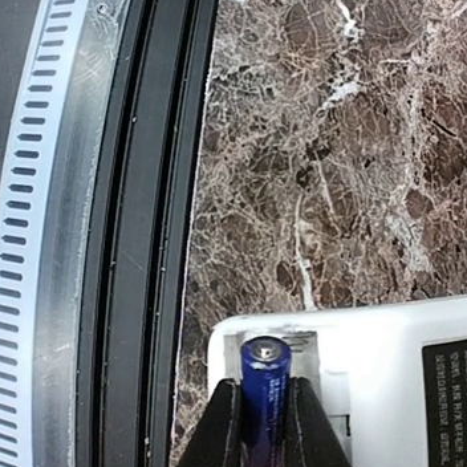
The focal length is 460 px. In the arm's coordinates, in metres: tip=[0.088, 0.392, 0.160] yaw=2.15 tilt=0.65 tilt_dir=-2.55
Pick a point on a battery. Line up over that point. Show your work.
Battery: at (264, 380)
Going straight down, the gripper lands at: (264, 397)
Offset right in the image ≈ 0.000 m
Offset up in the image ≈ 0.008 m
Image right, in the arm's axes = (cos(yaw), sin(yaw)) = (cos(2.15), sin(2.15)) = (-0.547, 0.837)
Image up, in the arm's axes = (-sin(yaw), cos(yaw)) = (-0.837, -0.547)
Move = offset right · image right + offset up · image up = 0.000 · (-0.547, 0.837) + 0.008 · (-0.837, -0.547) = (-0.007, -0.004) m
New position = tip + move = (0.088, 0.392) + (-0.007, -0.004) = (0.081, 0.388) m
Length of the move = √((-0.007)² + (-0.004)²) = 0.008 m
Already lined up (within 0.02 m)? 0.008 < 0.02, so yes
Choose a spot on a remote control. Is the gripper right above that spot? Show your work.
Remote control: at (382, 372)
Going straight down, the gripper lands at: (264, 397)
Offset right in the image ≈ 0.025 m
Offset up in the image ≈ 0.007 m
Image right, in the arm's axes = (cos(yaw), sin(yaw)) = (cos(2.15), sin(2.15)) = (-0.547, 0.837)
Image up, in the arm's axes = (-sin(yaw), cos(yaw)) = (-0.837, -0.547)
Move = offset right · image right + offset up · image up = 0.025 · (-0.547, 0.837) + 0.007 · (-0.837, -0.547) = (-0.020, 0.017) m
New position = tip + move = (0.088, 0.392) + (-0.020, 0.017) = (0.068, 0.409) m
Length of the move = √((-0.020)² + 0.017²) = 0.026 m
Lined up (within 0.02 m)? 0.026 ≥ 0.02, so no
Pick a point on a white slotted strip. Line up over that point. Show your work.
White slotted strip: at (32, 155)
Going straight down, the gripper lands at: (264, 397)
Offset right in the image ≈ -0.147 m
Offset up in the image ≈ 0.093 m
Image right, in the arm's axes = (cos(yaw), sin(yaw)) = (cos(2.15), sin(2.15)) = (-0.547, 0.837)
Image up, in the arm's axes = (-sin(yaw), cos(yaw)) = (-0.837, -0.547)
Move = offset right · image right + offset up · image up = -0.147 · (-0.547, 0.837) + 0.093 · (-0.837, -0.547) = (0.003, -0.174) m
New position = tip + move = (0.088, 0.392) + (0.003, -0.174) = (0.091, 0.218) m
Length of the move = √(0.003² + (-0.174)²) = 0.174 m
Already lined up (within 0.02 m)? 0.174 ≥ 0.02, so no
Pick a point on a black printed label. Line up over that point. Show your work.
Black printed label: at (462, 394)
Going straight down, the gripper lands at: (264, 397)
Offset right in the image ≈ 0.042 m
Offset up in the image ≈ 0.001 m
Image right, in the arm's axes = (cos(yaw), sin(yaw)) = (cos(2.15), sin(2.15)) = (-0.547, 0.837)
Image up, in the arm's axes = (-sin(yaw), cos(yaw)) = (-0.837, -0.547)
Move = offset right · image right + offset up · image up = 0.042 · (-0.547, 0.837) + 0.001 · (-0.837, -0.547) = (-0.024, 0.035) m
New position = tip + move = (0.088, 0.392) + (-0.024, 0.035) = (0.064, 0.427) m
Length of the move = √((-0.024)² + 0.035²) = 0.042 m
Already lined up (within 0.02 m)? 0.042 ≥ 0.02, so no
